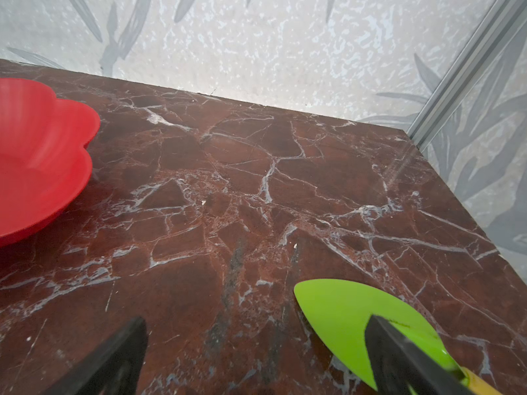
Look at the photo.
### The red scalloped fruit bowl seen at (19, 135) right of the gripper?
no

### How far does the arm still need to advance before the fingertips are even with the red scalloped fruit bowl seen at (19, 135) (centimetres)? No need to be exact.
18 centimetres in the pointing direction.

